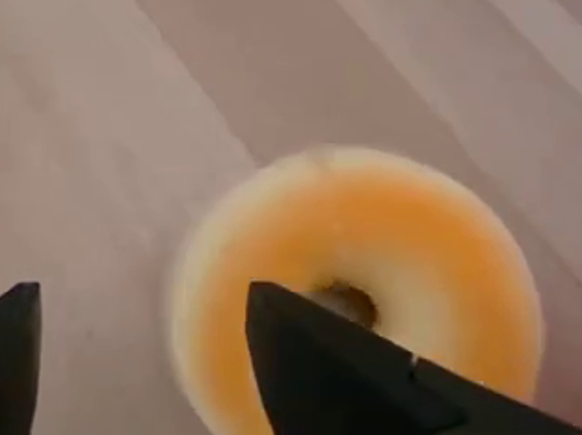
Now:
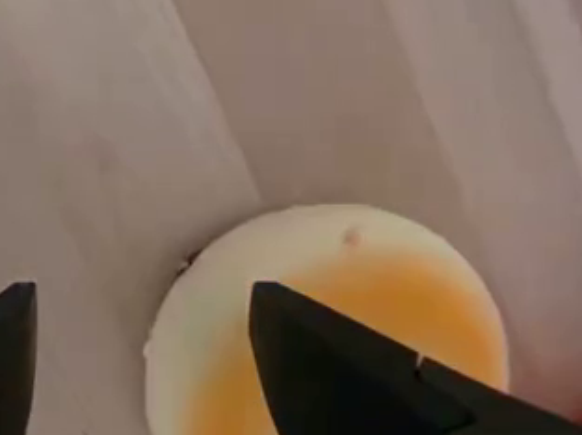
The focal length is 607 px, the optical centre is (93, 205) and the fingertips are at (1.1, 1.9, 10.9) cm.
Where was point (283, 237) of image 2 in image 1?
[270, 179]
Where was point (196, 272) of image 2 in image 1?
[198, 232]
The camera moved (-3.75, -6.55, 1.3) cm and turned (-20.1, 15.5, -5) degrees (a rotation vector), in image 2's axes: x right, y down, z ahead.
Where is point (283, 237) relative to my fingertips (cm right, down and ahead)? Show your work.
In image 1: (270, 179)
Lens distortion: small
Without the rotation = (270, 179) rotated by (20.1, -15.5, 5) degrees = (118, -33)
Disparity in y = -33 - 237 = -270 px
Pixels from centre = -33 - 205 = -238 px
Depth = (focal length * move down - pixels from centre * move ahead) / disparity = (607 * (-6.55) - (-238) * 1.3) / (-270) = (-3975.85 - (-309.4)) / (-270) = -3666.45 / (-270) = 13.6 cm
Right of the camera = (x - centre x) * depth / focal length = (283 - 93) * 13.6 / 607 = 4.3 cm
Down from the camera = (y - centre y) * depth / focal length = (237 - 205) * 13.6 / 607 = 0.7 cm
Offset = (right, down, depth) - fingertips = (4.3, 0.7, 13.6) - (1.1, 1.9, 10.9) = (3.2, -1.2, 2.7) cm
Between the fingers? no
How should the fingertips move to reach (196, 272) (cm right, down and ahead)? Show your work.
In image 1: (198, 232)
Lens distortion: small
Without the rotation = (198, 232) rotated by (20.1, -15.5, 5) degrees = (39, 15)
Disparity in y = 15 - 272 = -257 px
Pixels from centre = 15 - 205 = -190 px
Depth = (focal length * move down - pixels from centre * move ahead) / disparity = (607 * (-6.55) - (-190) * 1.3) / (-257) = (-3975.85 - (-247)) / (-257) = -3728.85 / (-257) = 14.5 cm
Right of the camera = (x - centre x) * depth / focal length = (196 - 93) * 14.5 / 607 = 2.5 cm
Down from the camera = (y - centre y) * depth / focal length = (272 - 205) * 14.5 / 607 = 1.6 cm
Offset = (right, down, depth) - fingertips = (2.5, 1.6, 14.5) - (1.1, 1.9, 10.9) = (1.4, -0.3, 3.6) cm
Between the fingers? no
